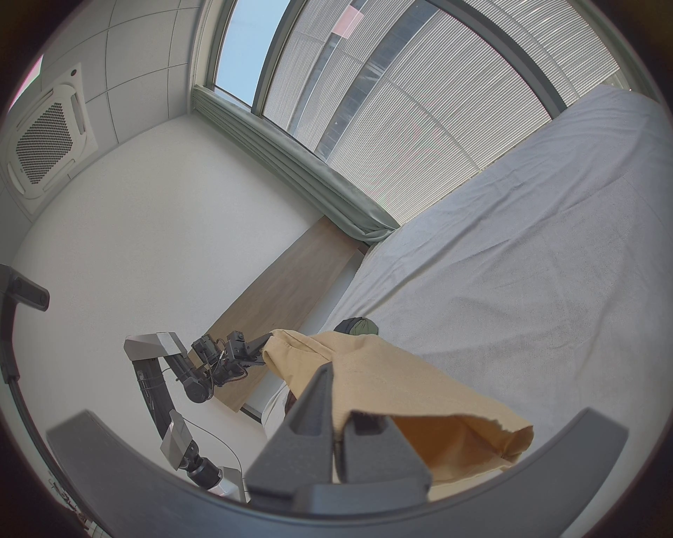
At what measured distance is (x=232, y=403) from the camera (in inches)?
28.18

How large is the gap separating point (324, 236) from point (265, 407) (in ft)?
3.871

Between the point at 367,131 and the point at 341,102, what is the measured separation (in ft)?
0.908

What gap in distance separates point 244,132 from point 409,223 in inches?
60.85

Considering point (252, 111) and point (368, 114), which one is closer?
point (368, 114)

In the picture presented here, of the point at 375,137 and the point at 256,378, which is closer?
the point at 256,378

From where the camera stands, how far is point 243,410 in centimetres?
72.8

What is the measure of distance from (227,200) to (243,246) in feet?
1.380

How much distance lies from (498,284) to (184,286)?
4.456 feet

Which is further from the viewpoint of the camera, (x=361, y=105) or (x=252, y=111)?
(x=252, y=111)

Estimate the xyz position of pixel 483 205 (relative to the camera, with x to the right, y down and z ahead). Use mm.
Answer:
(541, -232, 529)

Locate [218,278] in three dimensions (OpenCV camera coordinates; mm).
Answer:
(-712, 59, 975)

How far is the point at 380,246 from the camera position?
1.299m

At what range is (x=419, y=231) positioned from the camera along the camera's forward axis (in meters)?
0.904

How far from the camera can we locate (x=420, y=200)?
1.170 meters

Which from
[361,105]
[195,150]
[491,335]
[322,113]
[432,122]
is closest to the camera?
[491,335]

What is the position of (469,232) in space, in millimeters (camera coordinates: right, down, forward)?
(445, -123, 516)

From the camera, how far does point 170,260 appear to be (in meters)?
0.871

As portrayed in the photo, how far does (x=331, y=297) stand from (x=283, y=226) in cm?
63.3

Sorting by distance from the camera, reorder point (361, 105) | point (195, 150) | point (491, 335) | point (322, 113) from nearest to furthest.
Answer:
point (491, 335), point (361, 105), point (322, 113), point (195, 150)

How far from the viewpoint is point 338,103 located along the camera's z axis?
95.9 cm

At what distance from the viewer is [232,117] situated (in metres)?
1.166

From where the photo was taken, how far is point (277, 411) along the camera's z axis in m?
0.649
